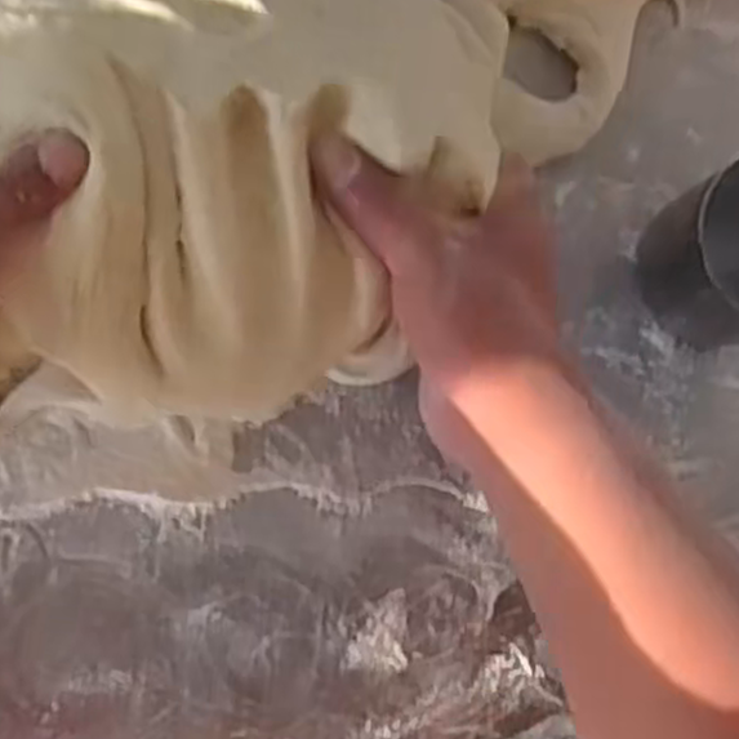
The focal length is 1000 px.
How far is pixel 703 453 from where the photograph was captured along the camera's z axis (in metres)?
0.506

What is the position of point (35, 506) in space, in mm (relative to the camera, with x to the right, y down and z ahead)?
(-153, 63, 451)

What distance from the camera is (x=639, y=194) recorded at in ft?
1.664

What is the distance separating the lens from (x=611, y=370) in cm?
50.3

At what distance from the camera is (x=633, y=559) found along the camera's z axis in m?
0.329

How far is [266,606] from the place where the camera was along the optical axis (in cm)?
46.2

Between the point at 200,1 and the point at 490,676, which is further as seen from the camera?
the point at 490,676

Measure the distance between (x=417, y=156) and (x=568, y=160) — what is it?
142 mm

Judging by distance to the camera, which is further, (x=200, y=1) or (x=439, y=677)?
(x=439, y=677)

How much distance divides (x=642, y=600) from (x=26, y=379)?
287 mm

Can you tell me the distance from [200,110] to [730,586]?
0.245 m

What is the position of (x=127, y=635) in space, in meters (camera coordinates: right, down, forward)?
(-0.112, 0.123, 0.452)

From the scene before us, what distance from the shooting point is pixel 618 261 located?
507 mm

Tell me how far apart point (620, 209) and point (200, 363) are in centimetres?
23.6

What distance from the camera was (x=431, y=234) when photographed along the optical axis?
1.253 ft

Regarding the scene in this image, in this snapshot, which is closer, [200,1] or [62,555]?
[200,1]

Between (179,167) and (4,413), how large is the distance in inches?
6.22

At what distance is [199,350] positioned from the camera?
38.4 centimetres

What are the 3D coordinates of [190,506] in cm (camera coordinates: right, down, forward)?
(-8.4, 6.4, 46.1)

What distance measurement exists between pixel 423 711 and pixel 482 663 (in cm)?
3.6

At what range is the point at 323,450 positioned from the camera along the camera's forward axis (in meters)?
0.475
